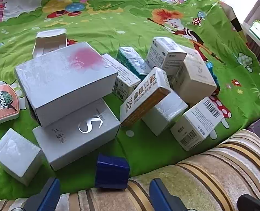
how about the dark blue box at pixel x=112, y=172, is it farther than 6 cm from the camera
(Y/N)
Y.
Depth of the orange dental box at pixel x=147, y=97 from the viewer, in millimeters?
165 mm.
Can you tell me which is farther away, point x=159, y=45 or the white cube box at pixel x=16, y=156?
Point x=159, y=45.
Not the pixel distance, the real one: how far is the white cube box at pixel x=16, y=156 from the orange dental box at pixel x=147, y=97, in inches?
5.3 in.
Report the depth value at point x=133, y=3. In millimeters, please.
466 mm.
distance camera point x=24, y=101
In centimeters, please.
19.7 cm.
